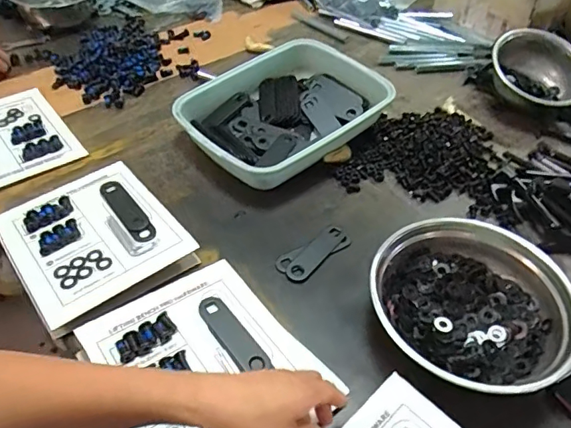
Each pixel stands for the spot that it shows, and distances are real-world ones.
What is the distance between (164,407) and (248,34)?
3.010 ft

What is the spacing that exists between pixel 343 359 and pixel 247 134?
1.274 feet

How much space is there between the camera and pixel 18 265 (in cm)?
58.3

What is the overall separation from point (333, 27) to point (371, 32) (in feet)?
0.312

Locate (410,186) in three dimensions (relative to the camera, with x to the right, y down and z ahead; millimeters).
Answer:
(191, -42, 736)

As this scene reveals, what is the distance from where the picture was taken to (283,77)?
0.872m

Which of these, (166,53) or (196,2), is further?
(196,2)

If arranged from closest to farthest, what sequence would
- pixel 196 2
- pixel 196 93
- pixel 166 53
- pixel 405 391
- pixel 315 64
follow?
pixel 405 391
pixel 196 93
pixel 315 64
pixel 166 53
pixel 196 2

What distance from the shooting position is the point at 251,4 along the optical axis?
3.946 feet

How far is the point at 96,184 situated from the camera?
2.234ft

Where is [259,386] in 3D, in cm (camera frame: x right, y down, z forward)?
(-2.0, 13.1, 36.4)

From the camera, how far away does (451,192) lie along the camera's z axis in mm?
729

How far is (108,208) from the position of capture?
64.5 cm

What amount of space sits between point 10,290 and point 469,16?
4.179 feet

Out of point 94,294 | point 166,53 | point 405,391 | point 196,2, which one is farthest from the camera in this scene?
point 196,2

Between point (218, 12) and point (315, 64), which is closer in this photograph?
point (315, 64)

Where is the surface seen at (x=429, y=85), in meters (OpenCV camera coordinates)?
(0.289, -0.259, 0.971)

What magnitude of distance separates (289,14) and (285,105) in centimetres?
44.0

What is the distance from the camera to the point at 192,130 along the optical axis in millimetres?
715

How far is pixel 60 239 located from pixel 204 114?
319mm

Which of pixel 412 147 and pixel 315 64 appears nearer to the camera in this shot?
pixel 412 147

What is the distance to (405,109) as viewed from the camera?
908 millimetres

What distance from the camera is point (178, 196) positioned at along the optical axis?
27.53 inches
